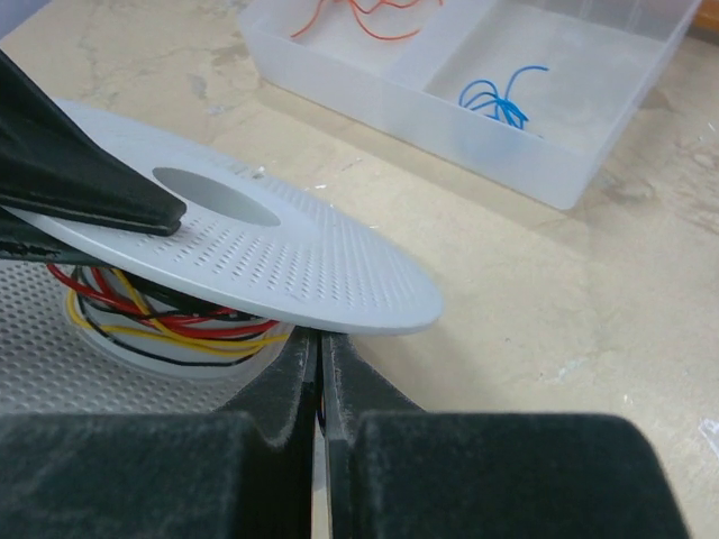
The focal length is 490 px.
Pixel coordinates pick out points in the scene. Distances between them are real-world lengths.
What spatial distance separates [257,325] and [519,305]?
18.1 centimetres

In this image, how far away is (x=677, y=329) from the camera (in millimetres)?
285

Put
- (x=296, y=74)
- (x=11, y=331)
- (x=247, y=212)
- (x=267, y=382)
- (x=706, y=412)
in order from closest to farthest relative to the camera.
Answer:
(x=267, y=382) < (x=11, y=331) < (x=247, y=212) < (x=706, y=412) < (x=296, y=74)

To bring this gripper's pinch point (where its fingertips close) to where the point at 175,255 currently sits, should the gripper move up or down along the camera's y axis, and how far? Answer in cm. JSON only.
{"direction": "up", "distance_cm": 2.1}

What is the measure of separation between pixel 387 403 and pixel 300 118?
1.168 feet

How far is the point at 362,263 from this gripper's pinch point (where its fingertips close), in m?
0.04

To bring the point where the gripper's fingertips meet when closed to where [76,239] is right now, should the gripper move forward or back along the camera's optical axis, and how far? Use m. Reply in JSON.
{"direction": "back", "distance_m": 0.048}

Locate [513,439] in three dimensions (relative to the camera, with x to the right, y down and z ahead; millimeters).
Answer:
(10, 12, 34)

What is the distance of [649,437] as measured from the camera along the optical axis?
0.26 m

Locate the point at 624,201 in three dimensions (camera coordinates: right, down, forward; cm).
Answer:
(17.0, -4.4, 32.6)

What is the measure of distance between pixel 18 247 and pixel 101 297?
0.06 meters

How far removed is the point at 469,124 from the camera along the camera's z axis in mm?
315

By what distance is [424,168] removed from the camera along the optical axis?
14.24 inches

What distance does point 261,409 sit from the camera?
0.08m

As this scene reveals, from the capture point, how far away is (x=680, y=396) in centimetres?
27.0

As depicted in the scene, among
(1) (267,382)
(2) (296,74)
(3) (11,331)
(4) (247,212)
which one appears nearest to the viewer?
(1) (267,382)

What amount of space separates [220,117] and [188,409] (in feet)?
1.05

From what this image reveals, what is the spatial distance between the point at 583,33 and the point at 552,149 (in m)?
0.17

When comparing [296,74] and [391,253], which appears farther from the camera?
[296,74]

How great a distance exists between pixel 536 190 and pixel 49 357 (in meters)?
0.29

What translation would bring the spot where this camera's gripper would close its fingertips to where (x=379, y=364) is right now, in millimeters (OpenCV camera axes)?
(24, 41, 152)

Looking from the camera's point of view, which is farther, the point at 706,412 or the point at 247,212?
the point at 706,412

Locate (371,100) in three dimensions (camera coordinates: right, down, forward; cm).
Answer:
(0.8, -12.2, 35.6)

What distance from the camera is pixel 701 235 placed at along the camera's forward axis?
1.013 ft

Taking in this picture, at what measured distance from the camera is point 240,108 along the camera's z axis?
0.42 metres

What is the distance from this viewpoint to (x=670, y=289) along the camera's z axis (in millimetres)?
297

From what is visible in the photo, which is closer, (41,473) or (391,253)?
(41,473)
